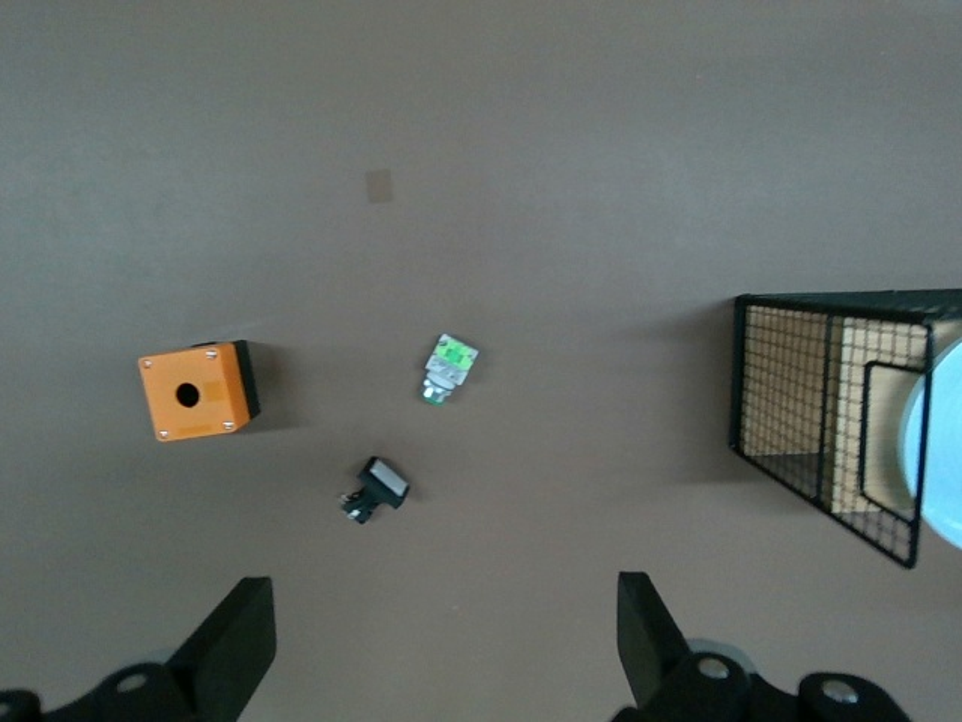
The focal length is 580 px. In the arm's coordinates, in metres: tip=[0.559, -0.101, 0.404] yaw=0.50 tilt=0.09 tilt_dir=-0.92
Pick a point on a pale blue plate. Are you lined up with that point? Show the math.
Pale blue plate: at (937, 507)
Where the gripper would land: (469, 362)
Offset right in the picture ≈ 0.342 m
Offset up in the picture ≈ -0.089 m
Picture right, in the arm's axes = (cos(yaw), sin(yaw)) = (cos(0.50), sin(0.50)) = (0.878, 0.479)
Picture up, in the arm's axes = (-sin(yaw), cos(yaw)) = (-0.479, 0.878)
Move = offset right × picture right + offset up × picture up = 0.342 × (0.878, 0.479) + (-0.089) × (-0.479, 0.878) = (0.343, 0.086) m
Target = tip + move = (0.559, -0.101) + (0.343, 0.086) = (0.902, -0.015) m
Length of the move = √(0.343² + 0.086²) = 0.354 m
Lined up (within 0.02 m)? 0.354 ≥ 0.02, so no
